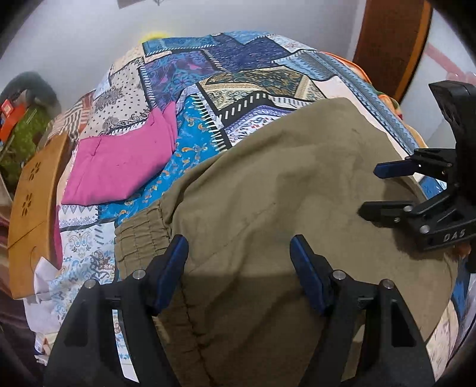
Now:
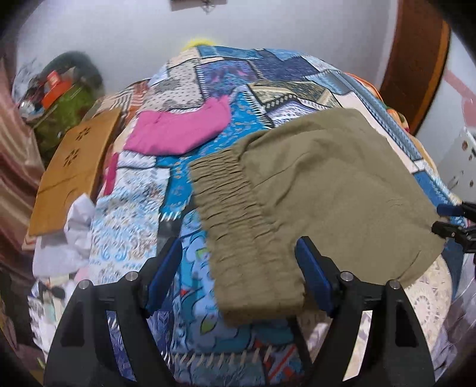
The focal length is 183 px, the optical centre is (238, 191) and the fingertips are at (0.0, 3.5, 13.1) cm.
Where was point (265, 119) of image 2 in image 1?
[221, 139]
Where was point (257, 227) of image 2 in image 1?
out of view
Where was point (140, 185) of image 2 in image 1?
[86, 253]
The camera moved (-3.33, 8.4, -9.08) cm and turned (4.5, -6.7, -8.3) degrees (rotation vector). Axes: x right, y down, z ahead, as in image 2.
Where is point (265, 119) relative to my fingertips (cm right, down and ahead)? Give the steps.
Same point in image 1: (221, 139)
Lens distortion: too large to triangulate
Depth by eye ~ 29.7 cm
Right of the camera ~ 4.6 cm
Down from the camera ~ -12.5 cm
From the fingertips = (right, down, depth) - fingertips = (4.6, -12.5, 29.7) - (0.0, 3.5, 13.1) = (4.6, -16.0, 16.6) cm
Between the fingers? no
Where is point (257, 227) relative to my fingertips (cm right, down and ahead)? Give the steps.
Same point in image 1: out of view, so can't triangulate
Depth by eye ~ 12.6 cm
Right of the camera = (x - centre x) * depth / focal length = (257 - 238) * 12.6 / 183 = 1.3 cm
Down from the camera = (y - centre y) * depth / focal length = (227 - 191) * 12.6 / 183 = 2.5 cm
From the fingertips = (right, down, depth) - fingertips = (1.3, 2.5, 12.6) - (0.0, 3.5, 13.1) = (1.3, -1.0, -0.5) cm
Between the fingers? maybe
